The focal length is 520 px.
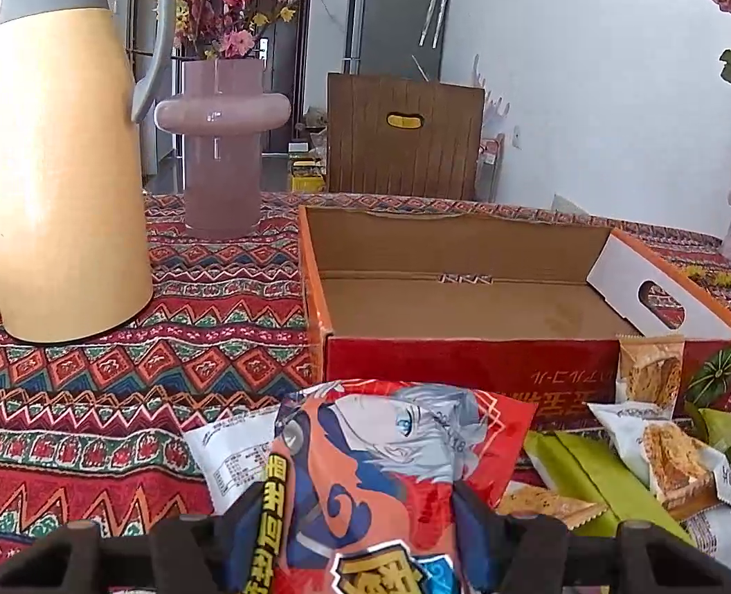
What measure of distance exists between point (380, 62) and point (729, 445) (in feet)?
10.11

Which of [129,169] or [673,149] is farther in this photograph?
[673,149]

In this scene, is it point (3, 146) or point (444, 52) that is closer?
point (3, 146)

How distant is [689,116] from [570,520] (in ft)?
4.12

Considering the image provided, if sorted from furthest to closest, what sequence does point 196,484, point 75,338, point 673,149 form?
point 673,149 → point 75,338 → point 196,484

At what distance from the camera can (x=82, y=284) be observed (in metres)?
0.34

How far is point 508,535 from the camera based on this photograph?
9.6 centimetres

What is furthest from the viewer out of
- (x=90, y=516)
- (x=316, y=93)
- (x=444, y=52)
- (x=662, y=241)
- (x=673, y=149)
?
(x=316, y=93)

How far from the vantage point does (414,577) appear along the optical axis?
0.11 metres

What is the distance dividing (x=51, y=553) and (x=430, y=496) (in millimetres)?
91

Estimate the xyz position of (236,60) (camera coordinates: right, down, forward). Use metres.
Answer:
(-0.132, -0.250, 0.489)

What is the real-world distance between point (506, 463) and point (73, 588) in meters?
0.13

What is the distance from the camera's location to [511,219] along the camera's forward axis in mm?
481

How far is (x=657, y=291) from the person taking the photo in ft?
1.42

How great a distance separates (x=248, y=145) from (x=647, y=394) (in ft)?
1.50

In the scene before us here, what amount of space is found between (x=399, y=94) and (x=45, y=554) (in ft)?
4.29

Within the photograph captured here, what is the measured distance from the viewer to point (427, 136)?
4.162 feet

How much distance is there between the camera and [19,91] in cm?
27.2

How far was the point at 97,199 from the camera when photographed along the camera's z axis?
33.1cm

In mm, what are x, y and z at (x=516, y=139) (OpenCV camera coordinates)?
(615, -662, 2012)

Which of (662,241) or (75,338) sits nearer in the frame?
(75,338)

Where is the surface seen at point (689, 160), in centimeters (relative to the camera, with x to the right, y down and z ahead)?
(78.6, -36.0, 106.2)

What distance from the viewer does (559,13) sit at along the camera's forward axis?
1.60 metres
